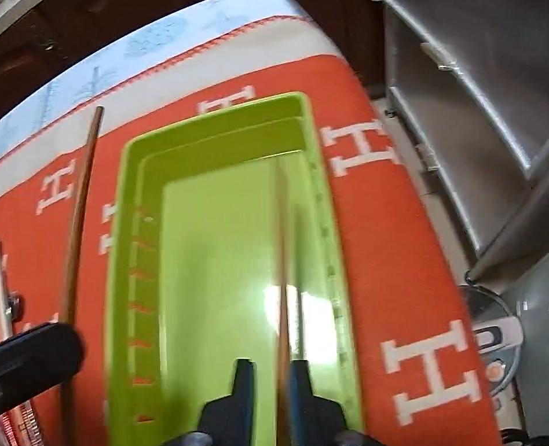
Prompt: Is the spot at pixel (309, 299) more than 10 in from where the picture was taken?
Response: No.

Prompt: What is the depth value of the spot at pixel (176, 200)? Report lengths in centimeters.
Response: 24.1

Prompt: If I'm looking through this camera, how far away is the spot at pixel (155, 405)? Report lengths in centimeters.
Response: 17.0

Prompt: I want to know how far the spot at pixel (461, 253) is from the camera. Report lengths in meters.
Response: 0.813

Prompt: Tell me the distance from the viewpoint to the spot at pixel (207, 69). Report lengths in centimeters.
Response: 30.9

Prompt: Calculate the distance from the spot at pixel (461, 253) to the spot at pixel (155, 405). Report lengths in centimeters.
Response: 84.0

